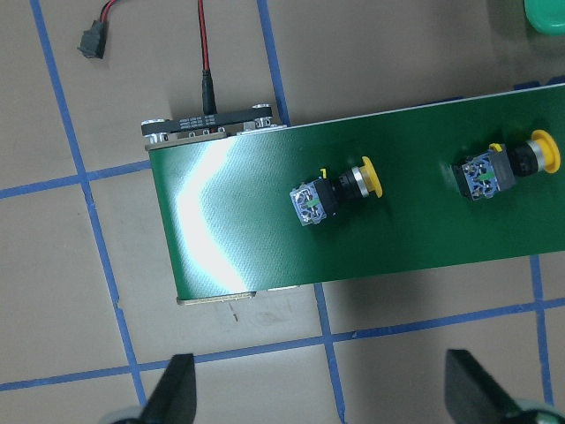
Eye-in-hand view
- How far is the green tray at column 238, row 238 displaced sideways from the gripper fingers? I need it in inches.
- Left: 2 in
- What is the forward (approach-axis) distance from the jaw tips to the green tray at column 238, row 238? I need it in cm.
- 23 cm
